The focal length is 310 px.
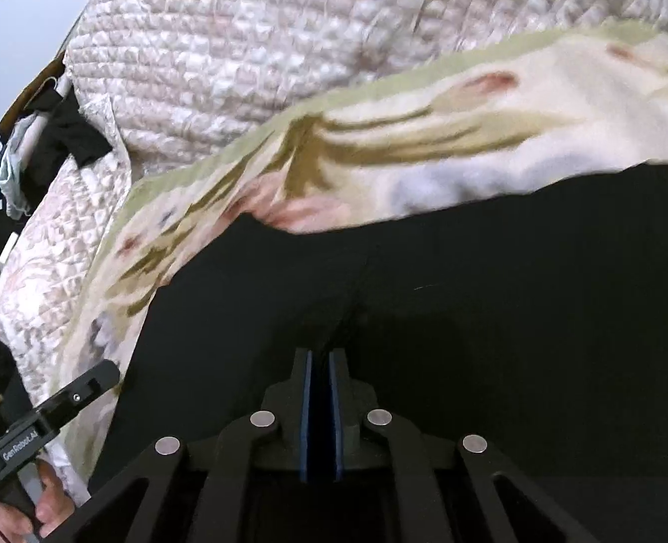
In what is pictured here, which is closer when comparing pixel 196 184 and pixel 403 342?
pixel 403 342

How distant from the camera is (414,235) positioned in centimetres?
15.1

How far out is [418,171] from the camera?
197 mm

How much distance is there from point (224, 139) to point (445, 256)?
0.439 m

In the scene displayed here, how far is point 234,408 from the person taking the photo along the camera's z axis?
14.0 cm

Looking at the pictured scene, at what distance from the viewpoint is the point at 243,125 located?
16.87 inches

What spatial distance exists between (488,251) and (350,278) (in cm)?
6.9

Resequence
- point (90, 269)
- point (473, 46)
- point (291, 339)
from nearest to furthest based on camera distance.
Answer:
point (291, 339), point (473, 46), point (90, 269)

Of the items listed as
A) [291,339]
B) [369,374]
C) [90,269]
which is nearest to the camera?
[369,374]

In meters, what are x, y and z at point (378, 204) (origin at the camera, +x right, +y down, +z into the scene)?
(0.029, -0.044, 0.198)

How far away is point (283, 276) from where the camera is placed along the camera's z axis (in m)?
0.174

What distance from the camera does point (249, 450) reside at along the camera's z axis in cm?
6.4

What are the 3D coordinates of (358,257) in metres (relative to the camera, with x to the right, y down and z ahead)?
(0.013, -0.007, 0.159)

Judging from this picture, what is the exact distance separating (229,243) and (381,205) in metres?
0.111

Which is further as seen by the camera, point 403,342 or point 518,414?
point 403,342

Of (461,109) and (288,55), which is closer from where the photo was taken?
(461,109)

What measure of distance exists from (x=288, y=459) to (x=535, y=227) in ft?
0.443

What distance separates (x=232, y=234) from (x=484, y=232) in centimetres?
17.0

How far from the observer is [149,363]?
193 millimetres

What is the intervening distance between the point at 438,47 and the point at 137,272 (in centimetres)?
48.3

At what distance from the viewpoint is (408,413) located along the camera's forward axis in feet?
0.343

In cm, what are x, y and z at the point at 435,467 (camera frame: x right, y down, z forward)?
(2.6, 4.9, 6.3)

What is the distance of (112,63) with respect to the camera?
0.353 meters
